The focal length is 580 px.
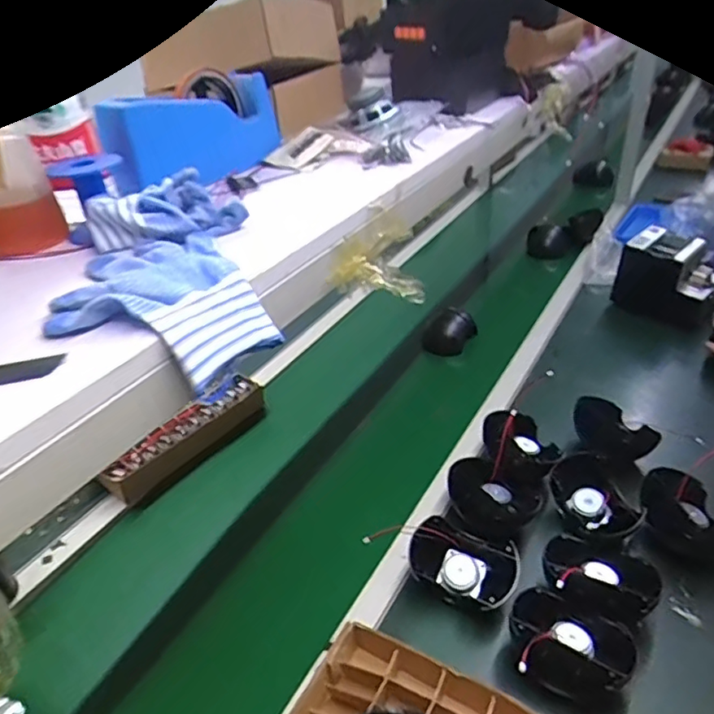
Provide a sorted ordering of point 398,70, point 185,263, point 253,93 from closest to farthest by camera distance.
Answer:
point 185,263
point 253,93
point 398,70

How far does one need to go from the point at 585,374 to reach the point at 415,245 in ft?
2.91

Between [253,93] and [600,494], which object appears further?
[600,494]

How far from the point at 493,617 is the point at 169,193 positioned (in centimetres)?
59.7

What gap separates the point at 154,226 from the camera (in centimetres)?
47.6

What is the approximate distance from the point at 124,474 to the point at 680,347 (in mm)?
1070

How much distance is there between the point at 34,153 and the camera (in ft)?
1.63

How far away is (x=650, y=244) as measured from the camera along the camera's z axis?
124.2 centimetres

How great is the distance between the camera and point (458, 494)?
81.5cm

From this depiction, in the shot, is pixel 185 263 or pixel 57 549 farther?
pixel 57 549

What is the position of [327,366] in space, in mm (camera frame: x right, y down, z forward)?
(-59, 19, 1155)

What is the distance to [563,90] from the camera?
0.99 metres

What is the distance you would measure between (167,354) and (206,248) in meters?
0.12

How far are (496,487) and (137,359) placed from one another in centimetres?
60.9

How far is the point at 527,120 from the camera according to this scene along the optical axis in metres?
0.90

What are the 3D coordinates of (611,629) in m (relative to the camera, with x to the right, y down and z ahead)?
(0.287, 0.307, 0.654)

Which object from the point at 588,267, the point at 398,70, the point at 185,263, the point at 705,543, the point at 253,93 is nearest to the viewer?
the point at 185,263

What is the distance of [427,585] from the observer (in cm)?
72.3

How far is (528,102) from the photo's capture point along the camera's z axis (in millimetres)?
859

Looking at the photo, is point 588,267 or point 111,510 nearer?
point 111,510

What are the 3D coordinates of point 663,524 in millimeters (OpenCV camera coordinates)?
(404, 220, 766)

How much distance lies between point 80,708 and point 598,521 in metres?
0.70

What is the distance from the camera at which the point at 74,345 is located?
1.176 feet
